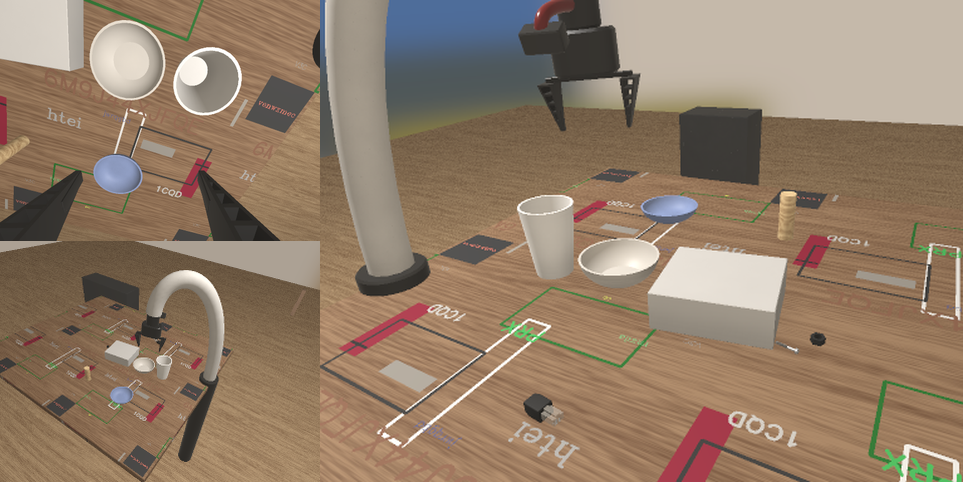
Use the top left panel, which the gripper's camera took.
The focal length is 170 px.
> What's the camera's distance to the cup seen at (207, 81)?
I'd say 25.8 cm.
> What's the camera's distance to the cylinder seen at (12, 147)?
I'd say 29.1 cm.
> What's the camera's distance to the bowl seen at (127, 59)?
I'd say 26.0 cm.
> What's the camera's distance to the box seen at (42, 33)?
I'd say 21.0 cm.
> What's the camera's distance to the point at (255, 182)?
I'd say 126.7 cm.
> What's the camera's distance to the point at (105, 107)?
I'd say 29.6 cm.
